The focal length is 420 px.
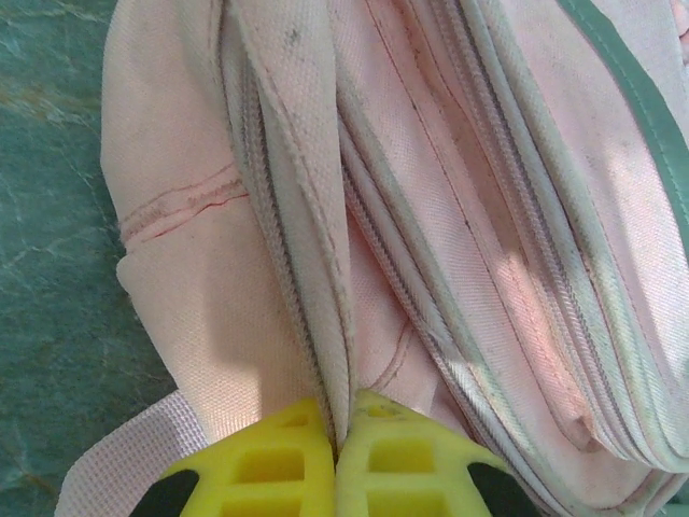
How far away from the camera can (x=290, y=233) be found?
72 mm

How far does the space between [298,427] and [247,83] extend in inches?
2.35

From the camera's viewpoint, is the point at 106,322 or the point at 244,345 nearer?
the point at 244,345

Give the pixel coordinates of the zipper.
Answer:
[275, 248]

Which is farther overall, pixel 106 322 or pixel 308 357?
pixel 106 322

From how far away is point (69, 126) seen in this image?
0.12 meters

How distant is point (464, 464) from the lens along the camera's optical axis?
6.3cm

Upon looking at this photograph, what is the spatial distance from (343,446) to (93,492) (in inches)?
2.82

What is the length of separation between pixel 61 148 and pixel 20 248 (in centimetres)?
3.1

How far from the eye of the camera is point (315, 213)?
0.228ft

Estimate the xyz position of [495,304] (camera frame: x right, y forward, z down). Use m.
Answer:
(0.041, 0.112, 0.012)

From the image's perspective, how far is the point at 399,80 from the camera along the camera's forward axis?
0.10m

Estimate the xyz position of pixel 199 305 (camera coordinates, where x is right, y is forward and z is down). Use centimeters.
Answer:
(-3.0, 9.2, 1.0)

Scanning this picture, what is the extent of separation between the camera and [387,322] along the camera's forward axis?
0.326 feet

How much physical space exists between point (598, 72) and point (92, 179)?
15.4 cm

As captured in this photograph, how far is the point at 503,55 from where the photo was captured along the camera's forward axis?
9.5 cm

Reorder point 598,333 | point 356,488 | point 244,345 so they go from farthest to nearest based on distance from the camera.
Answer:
point 598,333 → point 244,345 → point 356,488

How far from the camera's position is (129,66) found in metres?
0.10
